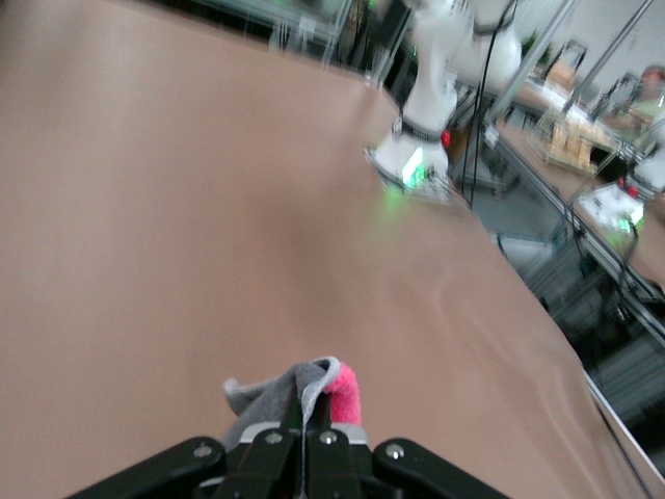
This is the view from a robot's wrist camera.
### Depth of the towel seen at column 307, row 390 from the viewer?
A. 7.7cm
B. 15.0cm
B

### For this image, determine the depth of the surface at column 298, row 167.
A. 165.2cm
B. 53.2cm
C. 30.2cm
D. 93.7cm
D

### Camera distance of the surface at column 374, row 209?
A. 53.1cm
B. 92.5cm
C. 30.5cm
B

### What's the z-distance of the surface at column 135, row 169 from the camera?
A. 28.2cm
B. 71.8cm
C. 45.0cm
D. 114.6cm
B

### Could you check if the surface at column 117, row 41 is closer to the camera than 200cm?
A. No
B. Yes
B

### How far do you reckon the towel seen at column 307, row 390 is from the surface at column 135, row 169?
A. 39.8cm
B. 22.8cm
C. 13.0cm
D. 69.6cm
D

